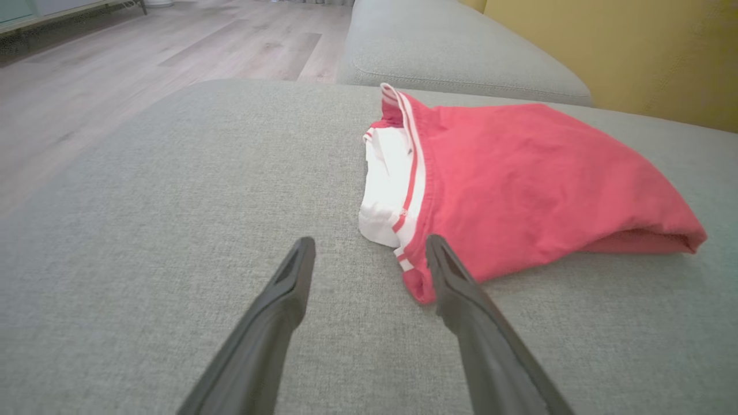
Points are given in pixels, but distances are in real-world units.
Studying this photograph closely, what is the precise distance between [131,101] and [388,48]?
1115mm

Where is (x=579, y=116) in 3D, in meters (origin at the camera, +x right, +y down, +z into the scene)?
(0.269, -0.133, 0.352)

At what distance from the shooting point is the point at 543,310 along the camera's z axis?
0.158 m

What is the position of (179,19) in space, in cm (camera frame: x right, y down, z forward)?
(-149.5, -158.3, 213.5)

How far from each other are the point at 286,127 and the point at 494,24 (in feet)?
3.195

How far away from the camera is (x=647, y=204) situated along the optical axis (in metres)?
0.167

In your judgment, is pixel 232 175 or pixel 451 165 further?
pixel 232 175

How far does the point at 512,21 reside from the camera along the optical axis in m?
1.033

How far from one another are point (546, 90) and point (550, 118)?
0.446m

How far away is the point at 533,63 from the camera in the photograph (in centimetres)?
60.8

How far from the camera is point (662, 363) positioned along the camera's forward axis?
0.470 feet

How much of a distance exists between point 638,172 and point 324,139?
9.44 inches

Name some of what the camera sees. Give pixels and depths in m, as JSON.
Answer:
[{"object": "yellow wall", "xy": [633, 51], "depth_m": 0.543}, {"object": "garment", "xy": [519, 179], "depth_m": 0.183}]

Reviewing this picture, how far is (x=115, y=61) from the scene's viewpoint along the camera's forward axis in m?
1.388

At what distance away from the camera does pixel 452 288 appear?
0.081 meters

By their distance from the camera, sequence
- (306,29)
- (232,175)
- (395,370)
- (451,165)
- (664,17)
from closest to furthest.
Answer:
(395,370), (451,165), (232,175), (664,17), (306,29)

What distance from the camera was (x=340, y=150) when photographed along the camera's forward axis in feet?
0.814

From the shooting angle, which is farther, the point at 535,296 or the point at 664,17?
the point at 664,17
